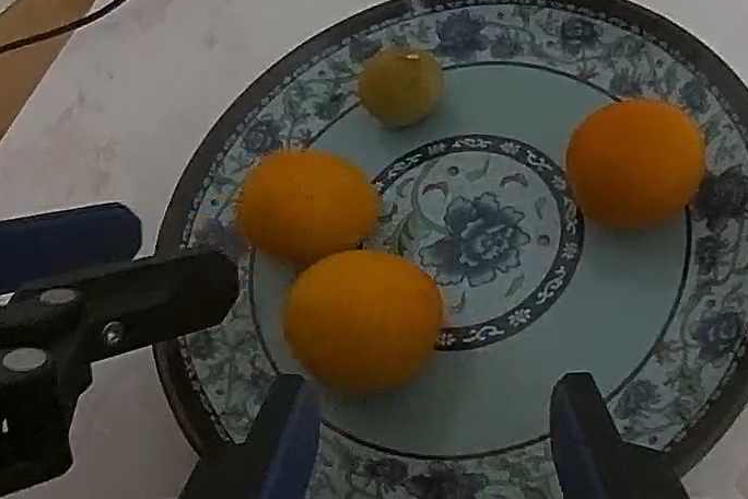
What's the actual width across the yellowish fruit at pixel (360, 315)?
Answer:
3.7 cm.
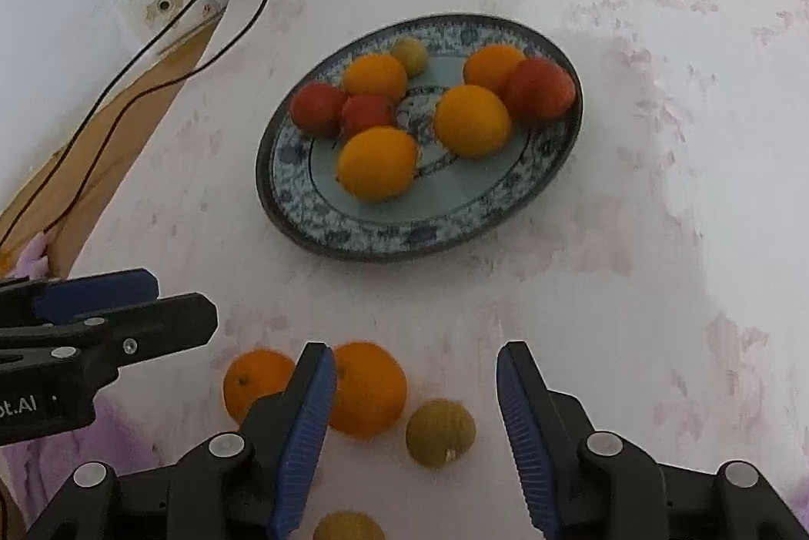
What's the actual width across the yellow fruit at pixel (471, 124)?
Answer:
3.6 cm.
